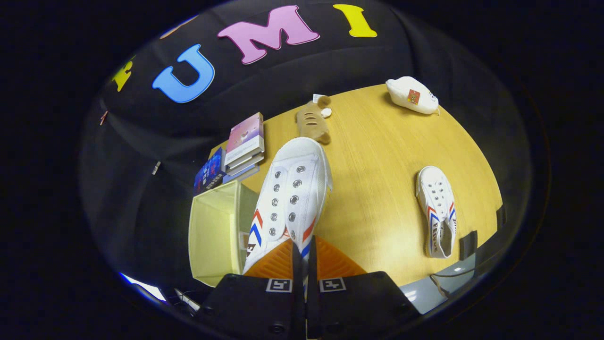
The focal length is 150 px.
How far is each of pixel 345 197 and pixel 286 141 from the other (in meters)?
0.335

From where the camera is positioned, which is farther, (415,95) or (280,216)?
(415,95)

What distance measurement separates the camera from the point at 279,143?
0.585 m

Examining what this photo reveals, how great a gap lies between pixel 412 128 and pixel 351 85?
17.15 inches

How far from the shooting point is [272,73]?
0.525 meters

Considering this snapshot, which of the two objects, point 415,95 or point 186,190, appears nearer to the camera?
point 415,95

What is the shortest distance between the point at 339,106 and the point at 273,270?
0.648 m

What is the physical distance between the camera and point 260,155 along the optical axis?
51.0 centimetres

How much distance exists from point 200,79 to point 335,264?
0.835 m

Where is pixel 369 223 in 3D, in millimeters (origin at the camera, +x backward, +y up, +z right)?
(-313, -121, 142)

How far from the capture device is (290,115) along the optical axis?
66.7 centimetres

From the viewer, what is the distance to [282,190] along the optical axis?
161 mm

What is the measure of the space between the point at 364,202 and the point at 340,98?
53.2 centimetres

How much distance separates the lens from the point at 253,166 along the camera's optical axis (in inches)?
20.51

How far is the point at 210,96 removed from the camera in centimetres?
54.2

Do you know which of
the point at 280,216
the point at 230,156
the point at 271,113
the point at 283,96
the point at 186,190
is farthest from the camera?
the point at 186,190

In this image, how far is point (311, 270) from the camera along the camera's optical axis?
8.5cm

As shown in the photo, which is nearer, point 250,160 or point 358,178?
point 358,178

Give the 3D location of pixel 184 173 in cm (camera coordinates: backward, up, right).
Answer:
(-89.4, 2.2, -90.4)

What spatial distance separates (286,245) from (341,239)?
0.785 feet

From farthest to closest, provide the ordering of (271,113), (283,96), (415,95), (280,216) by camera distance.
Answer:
(271,113) → (283,96) → (415,95) → (280,216)

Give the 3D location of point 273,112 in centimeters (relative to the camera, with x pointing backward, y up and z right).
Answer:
(-72.3, 37.3, -16.6)

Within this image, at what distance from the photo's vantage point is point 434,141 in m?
0.329
